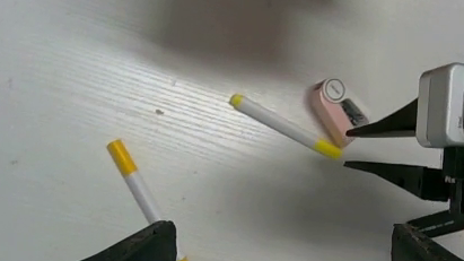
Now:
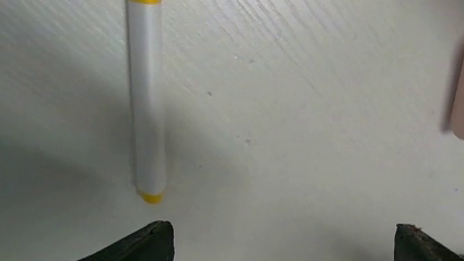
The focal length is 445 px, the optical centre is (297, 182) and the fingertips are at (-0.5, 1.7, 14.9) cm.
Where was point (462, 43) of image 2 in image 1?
[306, 101]
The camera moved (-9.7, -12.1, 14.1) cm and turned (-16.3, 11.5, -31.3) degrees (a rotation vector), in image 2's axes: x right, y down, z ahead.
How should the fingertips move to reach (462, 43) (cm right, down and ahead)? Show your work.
In image 1: (306, 101)
Lens distortion: small
Without the rotation = (306, 101) rotated by (16.3, -11.5, 31.3) degrees = (298, -42)
Shift in x = 298 - 462 = -164 px
Pixels from centre = 298 - 297 = 1 px
Depth = (focal length × move right - pixels from centre × move ahead) / shift = (445 × (-9.7) - 1 × 14.1) / (-164) = (-4316.5 - 14.1) / (-164) = -4330.6 / (-164) = 26.4 cm
Right of the camera = (x - centre x) × depth / focal length = (462 - 297) × 26.4 / 445 = 9.8 cm
Down from the camera = (y - centre y) × depth / focal length = (43 - 182) × 26.4 / 445 = -8.2 cm
Offset = (right, down, depth) - fingertips = (9.8, -8.2, 26.4) - (-0.5, 1.7, 14.9) = (10.3, -9.9, 11.5) cm
Between the fingers? no
